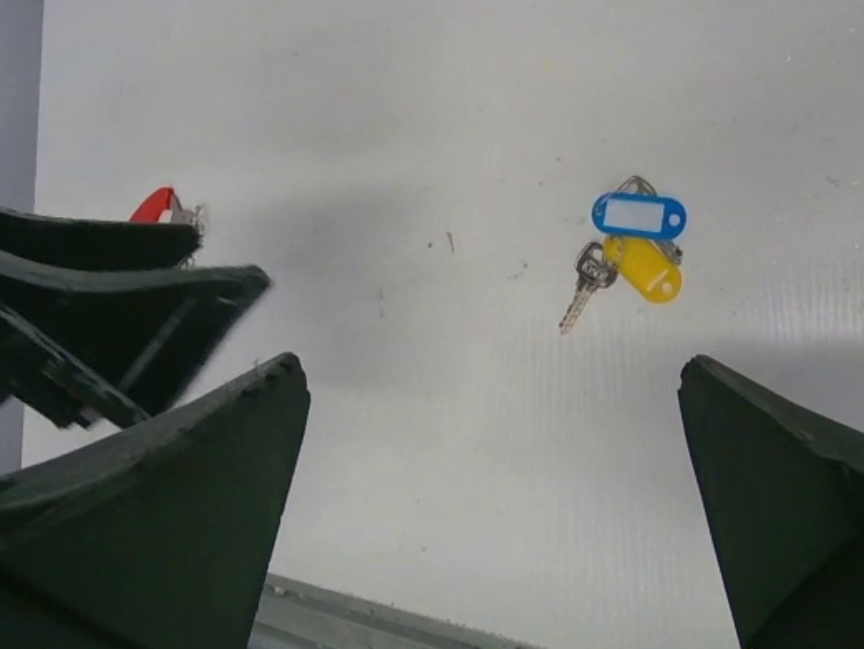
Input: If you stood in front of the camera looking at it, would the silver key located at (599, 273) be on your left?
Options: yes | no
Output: yes
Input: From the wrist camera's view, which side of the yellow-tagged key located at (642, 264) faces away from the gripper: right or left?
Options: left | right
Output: right
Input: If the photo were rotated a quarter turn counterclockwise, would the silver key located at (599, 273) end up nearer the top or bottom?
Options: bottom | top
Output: top
